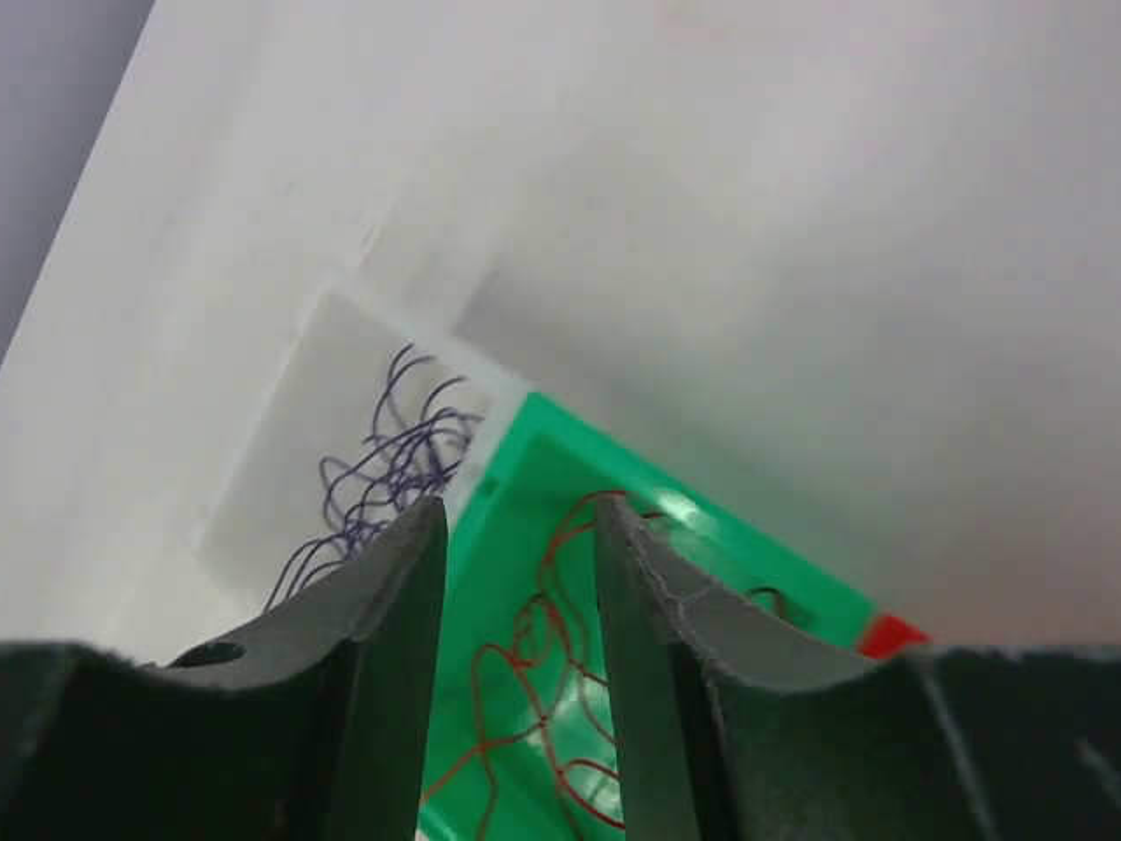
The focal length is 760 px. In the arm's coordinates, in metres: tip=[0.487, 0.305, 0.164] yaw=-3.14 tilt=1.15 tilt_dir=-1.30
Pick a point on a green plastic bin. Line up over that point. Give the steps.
Green plastic bin: at (561, 463)
Spot straight below the gripper: (736, 537)
Error right in the picture ≈ -0.043 m
Error up in the picture ≈ 0.024 m
Picture right, in the arm's axes = (cos(yaw), sin(yaw)) = (cos(-3.14), sin(-3.14)) = (-1.000, -0.002)
Picture up, in the arm's axes = (-sin(yaw), cos(yaw)) = (0.002, -1.000)
Move = error right × picture right + error up × picture up = -0.043 × (-1.000, -0.002) + 0.024 × (0.002, -1.000) = (0.043, -0.024) m
Goal = tip + move = (0.487, 0.305) + (0.043, -0.024) = (0.530, 0.281) m
Distance to move = √(0.043² + (-0.024)²) = 0.049 m
Already lined up (within 0.02 m)? 0.049 ≥ 0.02, so no
